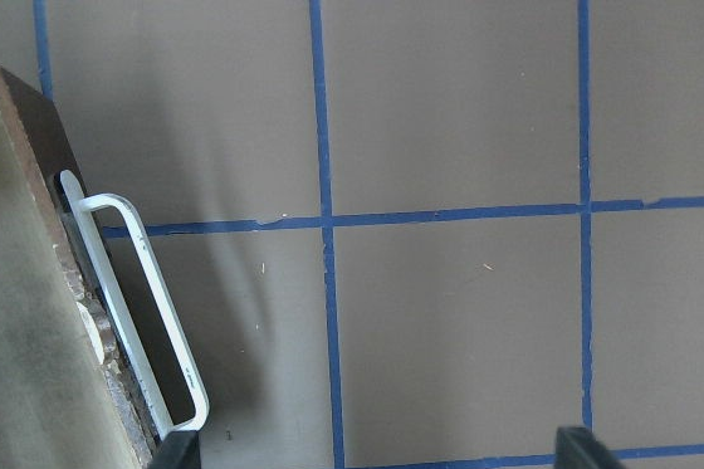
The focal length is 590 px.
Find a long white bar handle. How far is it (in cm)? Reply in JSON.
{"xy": [82, 206], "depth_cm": 36.2}
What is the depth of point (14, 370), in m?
0.403
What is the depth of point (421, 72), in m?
0.515
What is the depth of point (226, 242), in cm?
52.1
